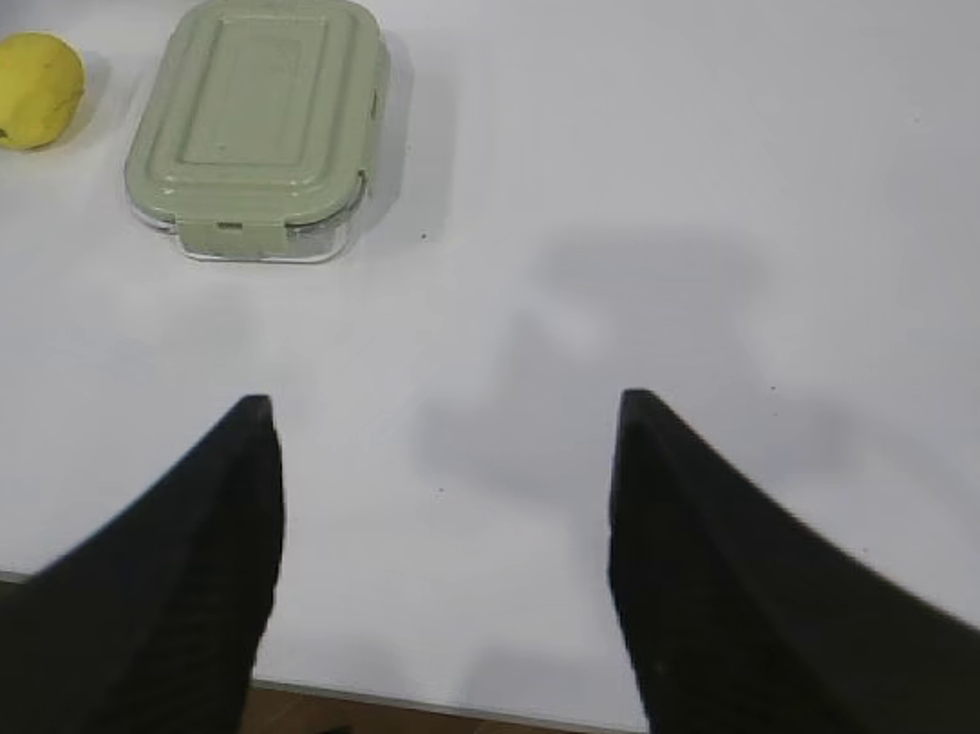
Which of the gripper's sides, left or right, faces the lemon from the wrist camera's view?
left
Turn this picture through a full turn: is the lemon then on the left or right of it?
left
